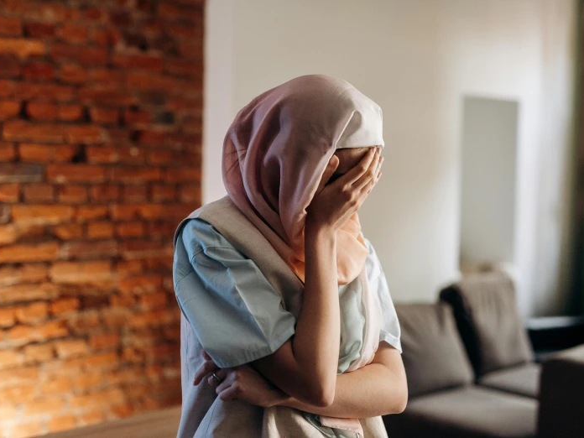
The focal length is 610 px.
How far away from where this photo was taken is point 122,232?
2664mm

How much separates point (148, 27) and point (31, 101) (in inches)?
24.4

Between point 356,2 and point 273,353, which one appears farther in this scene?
point 356,2

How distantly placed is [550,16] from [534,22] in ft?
0.67

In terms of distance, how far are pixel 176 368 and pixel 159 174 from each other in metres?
0.91

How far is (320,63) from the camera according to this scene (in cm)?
317

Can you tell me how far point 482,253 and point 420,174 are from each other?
3.31 ft

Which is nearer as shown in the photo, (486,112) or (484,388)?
(484,388)

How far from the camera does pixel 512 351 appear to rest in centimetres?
366

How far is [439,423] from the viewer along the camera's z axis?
2800 millimetres

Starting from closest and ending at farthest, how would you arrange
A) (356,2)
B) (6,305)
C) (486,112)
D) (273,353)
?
1. (273,353)
2. (6,305)
3. (356,2)
4. (486,112)

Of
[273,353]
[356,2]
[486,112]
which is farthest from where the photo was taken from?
[486,112]

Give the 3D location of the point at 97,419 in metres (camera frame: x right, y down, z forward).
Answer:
(-0.85, 0.88, 2.64)

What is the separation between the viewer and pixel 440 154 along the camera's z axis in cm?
379

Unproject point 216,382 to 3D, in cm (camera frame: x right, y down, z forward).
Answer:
(-13, 28, 105)

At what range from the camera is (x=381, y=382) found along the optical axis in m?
1.15

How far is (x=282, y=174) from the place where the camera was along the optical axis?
103 cm

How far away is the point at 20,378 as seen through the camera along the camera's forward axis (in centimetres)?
246

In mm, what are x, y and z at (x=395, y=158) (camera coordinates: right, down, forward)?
(605, -356, 3580)

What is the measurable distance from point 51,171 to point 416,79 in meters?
2.18

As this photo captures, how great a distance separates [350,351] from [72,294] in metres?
1.78

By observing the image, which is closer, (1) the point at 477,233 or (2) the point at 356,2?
(2) the point at 356,2

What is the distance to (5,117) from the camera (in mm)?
2380
